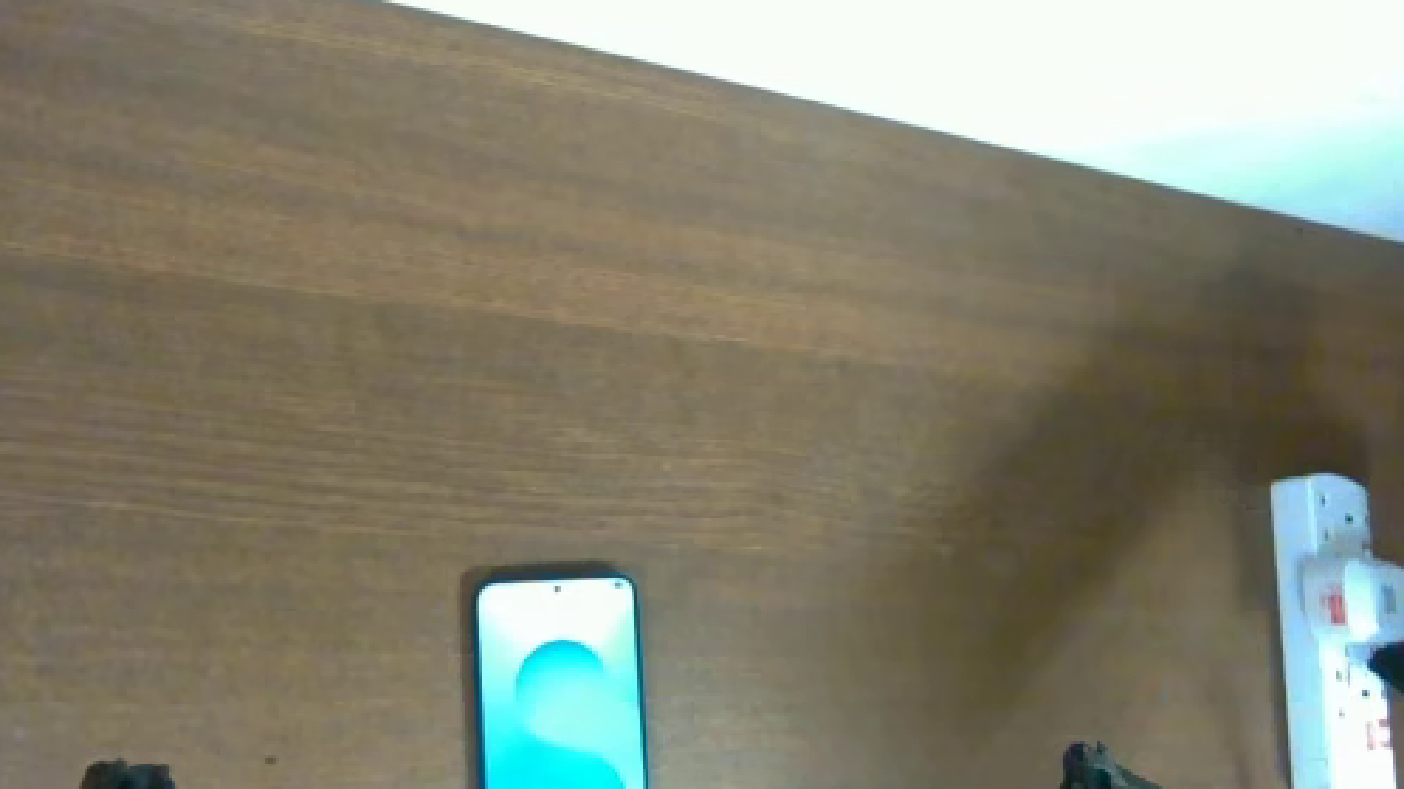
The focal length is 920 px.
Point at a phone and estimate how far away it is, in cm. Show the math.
Pixel: (559, 660)
Opposite edges: (481, 765), (647, 756)
Span in pixels = sqrt((647 - 481)^2 + (765 - 756)^2) = 166 px
True span: about 7.5 cm
Depth = focal length * true span / span in pixels = 920 * 7.5 / 166 = 41.6 cm
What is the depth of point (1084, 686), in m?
0.520
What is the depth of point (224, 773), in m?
0.364
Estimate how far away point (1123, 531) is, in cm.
54.7
